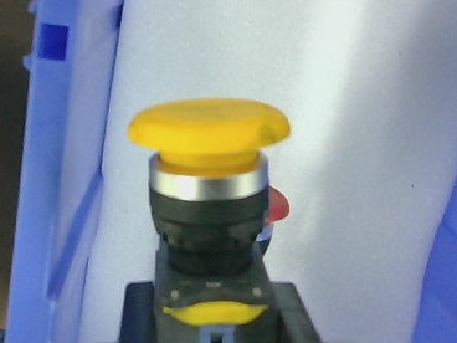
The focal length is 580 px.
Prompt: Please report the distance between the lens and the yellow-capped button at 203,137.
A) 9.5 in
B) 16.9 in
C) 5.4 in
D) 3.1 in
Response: C) 5.4 in

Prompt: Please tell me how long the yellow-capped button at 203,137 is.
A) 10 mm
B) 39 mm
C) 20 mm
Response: B) 39 mm

